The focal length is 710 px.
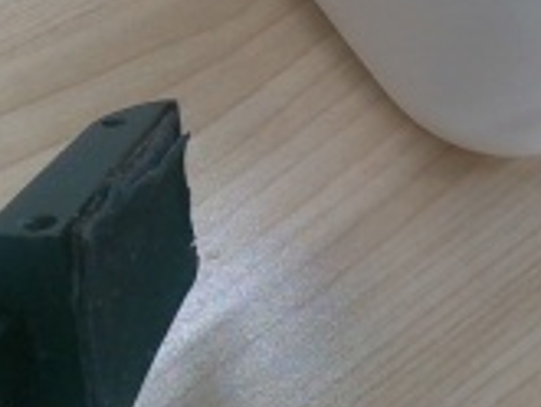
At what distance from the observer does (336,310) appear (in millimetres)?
146

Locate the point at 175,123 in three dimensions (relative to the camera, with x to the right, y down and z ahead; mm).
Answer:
(-13, -11, 103)

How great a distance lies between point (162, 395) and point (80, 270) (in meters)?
0.070

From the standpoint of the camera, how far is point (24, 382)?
0.262 ft

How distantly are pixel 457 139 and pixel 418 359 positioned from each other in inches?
1.82

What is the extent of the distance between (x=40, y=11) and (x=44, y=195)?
0.351 ft

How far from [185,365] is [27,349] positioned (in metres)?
0.065

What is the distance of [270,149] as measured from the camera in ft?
0.528

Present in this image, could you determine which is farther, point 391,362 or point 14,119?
point 14,119

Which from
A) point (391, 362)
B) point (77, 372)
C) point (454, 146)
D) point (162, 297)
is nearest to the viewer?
point (77, 372)

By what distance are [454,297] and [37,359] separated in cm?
9.2

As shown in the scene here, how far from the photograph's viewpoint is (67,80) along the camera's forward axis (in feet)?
0.549

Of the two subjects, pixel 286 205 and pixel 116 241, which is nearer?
pixel 116 241

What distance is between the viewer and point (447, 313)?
5.75 inches

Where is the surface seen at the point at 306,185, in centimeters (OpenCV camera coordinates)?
(0.8, -0.4, 15.8)

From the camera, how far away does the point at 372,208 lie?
15.6 centimetres

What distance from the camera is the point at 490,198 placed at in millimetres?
157

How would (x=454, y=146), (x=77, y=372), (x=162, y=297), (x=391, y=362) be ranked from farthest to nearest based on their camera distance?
(x=454, y=146)
(x=391, y=362)
(x=162, y=297)
(x=77, y=372)

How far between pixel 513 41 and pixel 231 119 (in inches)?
2.80

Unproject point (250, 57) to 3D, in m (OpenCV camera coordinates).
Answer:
(-0.004, -0.035, 0.171)

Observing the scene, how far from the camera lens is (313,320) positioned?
0.145 meters

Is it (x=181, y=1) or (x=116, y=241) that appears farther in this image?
(x=181, y=1)

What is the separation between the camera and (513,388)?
13.9cm
